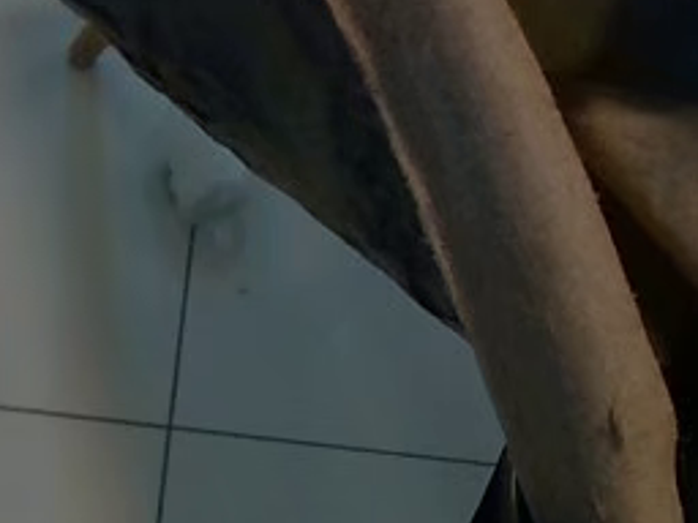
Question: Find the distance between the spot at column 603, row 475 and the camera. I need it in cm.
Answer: Around 7.1 centimeters.

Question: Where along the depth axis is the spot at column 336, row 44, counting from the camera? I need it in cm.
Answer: Around 7.4 centimeters.

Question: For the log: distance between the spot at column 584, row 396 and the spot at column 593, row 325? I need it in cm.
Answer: Around 0.5 centimeters.

